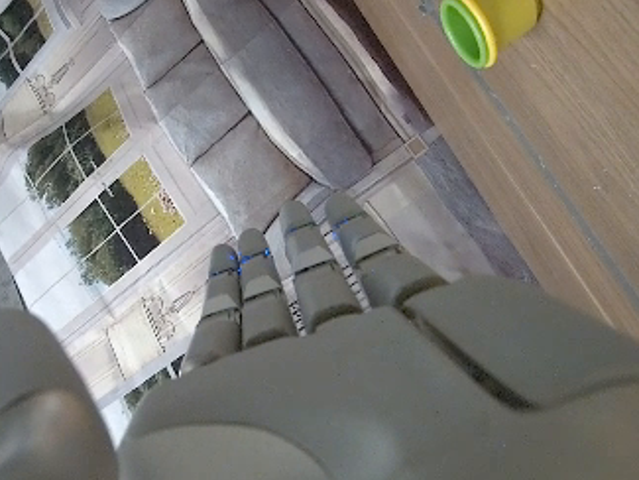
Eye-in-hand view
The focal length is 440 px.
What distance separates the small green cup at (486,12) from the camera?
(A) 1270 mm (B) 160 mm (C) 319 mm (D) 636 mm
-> (C) 319 mm
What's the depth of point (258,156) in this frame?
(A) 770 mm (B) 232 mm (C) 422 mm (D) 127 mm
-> (A) 770 mm
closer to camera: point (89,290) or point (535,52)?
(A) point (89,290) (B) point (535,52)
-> (B) point (535,52)
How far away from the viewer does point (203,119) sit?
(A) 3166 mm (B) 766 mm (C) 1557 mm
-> (B) 766 mm
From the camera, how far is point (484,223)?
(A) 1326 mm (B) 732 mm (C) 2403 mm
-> (B) 732 mm
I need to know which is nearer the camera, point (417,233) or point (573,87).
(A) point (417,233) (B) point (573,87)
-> (B) point (573,87)
